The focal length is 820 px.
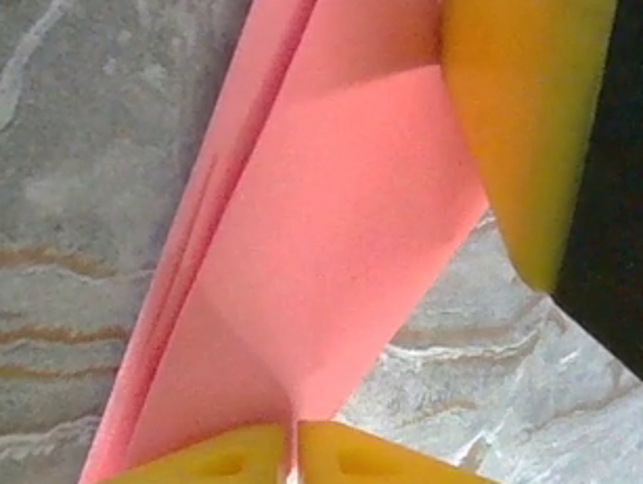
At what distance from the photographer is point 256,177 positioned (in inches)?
3.52

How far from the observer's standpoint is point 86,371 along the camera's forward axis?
3.28 inches

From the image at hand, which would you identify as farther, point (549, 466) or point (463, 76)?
point (549, 466)

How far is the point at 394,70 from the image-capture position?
9.6 cm

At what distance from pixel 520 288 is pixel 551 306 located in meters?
0.012

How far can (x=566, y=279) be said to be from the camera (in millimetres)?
76

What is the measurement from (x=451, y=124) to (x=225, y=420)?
0.149 feet

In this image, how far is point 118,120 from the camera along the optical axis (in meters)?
0.077

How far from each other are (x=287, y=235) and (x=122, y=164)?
0.90 inches

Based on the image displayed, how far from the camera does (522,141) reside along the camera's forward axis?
0.251 ft

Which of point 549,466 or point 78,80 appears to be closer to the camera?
point 78,80

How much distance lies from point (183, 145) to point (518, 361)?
0.080 m

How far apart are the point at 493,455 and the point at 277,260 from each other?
0.069 m

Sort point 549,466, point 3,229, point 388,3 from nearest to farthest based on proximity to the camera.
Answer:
point 3,229, point 388,3, point 549,466

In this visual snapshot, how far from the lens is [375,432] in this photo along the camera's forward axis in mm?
120

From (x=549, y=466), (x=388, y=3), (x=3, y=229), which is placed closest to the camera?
(x=3, y=229)

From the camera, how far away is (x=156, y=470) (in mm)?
79

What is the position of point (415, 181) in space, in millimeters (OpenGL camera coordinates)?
(12, 8, -105)

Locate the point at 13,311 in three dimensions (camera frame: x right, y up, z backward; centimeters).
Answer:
(-2.9, -0.6, -7.6)

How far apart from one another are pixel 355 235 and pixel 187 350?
25 millimetres

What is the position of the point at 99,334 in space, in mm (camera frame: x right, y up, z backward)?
(-22, -9, -83)

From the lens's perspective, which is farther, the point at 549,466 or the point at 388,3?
the point at 549,466

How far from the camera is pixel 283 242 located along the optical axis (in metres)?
0.094
